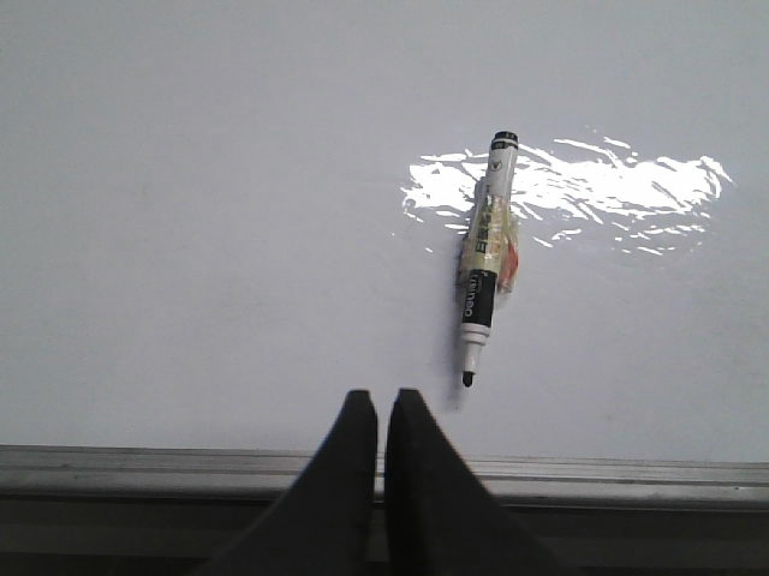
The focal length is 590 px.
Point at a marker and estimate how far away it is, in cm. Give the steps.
Pixel: (489, 257)
Opposite edges: (462, 258), (517, 260)
Size in the image = √((517 − 462)² + (260 − 258)²) = 55 px
Real size ≈ 3.0 cm
Distance from the camera = focal length × real size ÷ size in the image = 590 × 3.0 ÷ 55 = 32.2 cm
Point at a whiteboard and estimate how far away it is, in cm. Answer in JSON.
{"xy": [236, 179], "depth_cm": 33.5}
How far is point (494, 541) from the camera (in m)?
0.07
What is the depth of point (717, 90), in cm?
37.2
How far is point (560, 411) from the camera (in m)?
0.30
